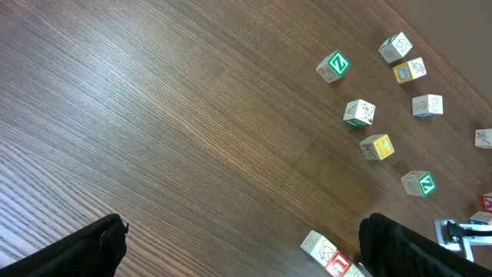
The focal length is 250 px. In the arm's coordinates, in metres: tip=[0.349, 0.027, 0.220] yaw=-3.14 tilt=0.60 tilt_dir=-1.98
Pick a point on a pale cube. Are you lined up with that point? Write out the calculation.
Pale cube: at (359, 110)
Where the gripper would land if lowered straight down: (197, 181)
Gap right in the image ≈ 0.224 m
Gap up in the image ≈ 0.100 m
Image right, in the arm's axes = (cos(yaw), sin(yaw)) = (cos(-3.14), sin(-3.14)) = (-1.000, -0.002)
Image up, in the arm's axes = (-sin(yaw), cos(yaw)) = (0.002, -1.000)
Move = gap right · image right + gap up · image up = 0.224 · (-1.000, -0.002) + 0.100 · (0.002, -1.000) = (-0.224, -0.100) m
Goal = tip + move = (0.349, 0.027) + (-0.224, -0.100) = (0.125, -0.073) m
Distance to move = √((-0.224)² + (-0.100)²) = 0.245 m
Lined up (within 0.02 m)? 0.245 ≥ 0.02, so no
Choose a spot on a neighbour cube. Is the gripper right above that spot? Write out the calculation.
Neighbour cube: at (397, 45)
Where the gripper would land if lowered straight down: (197, 181)
Gap right in the image ≈ 0.297 m
Gap up in the image ≈ 0.207 m
Image right, in the arm's axes = (cos(yaw), sin(yaw)) = (cos(-3.14), sin(-3.14)) = (-1.000, -0.002)
Image up, in the arm's axes = (-sin(yaw), cos(yaw)) = (0.002, -1.000)
Move = gap right · image right + gap up · image up = 0.297 · (-1.000, -0.002) + 0.207 · (0.002, -1.000) = (-0.297, -0.208) m
Goal = tip + move = (0.349, 0.027) + (-0.297, -0.208) = (0.052, -0.181) m
Distance to move = √((-0.297)² + (-0.208)²) = 0.363 m
Lined up (within 0.02 m)? 0.363 ≥ 0.02, so no
